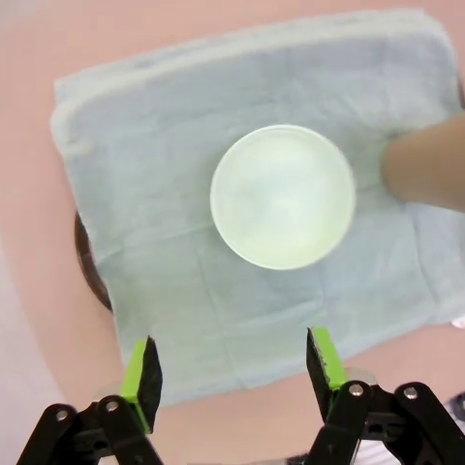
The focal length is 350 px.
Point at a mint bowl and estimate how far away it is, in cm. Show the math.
Position in the image: (283, 197)
Edges: (209, 197), (356, 197)
Apparent span = 356 - 209 = 147 px
Actual span ~ 11.7 cm
Distance = focal length * actual span / apparent span = 350 * 11.7 / 147 = 27.9 cm
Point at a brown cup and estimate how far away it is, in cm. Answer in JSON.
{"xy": [463, 161], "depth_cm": 18.5}
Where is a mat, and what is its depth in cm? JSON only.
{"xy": [133, 155], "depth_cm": 30.6}
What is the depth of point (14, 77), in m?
0.286
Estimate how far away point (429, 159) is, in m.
0.228
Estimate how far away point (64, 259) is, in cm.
32.2
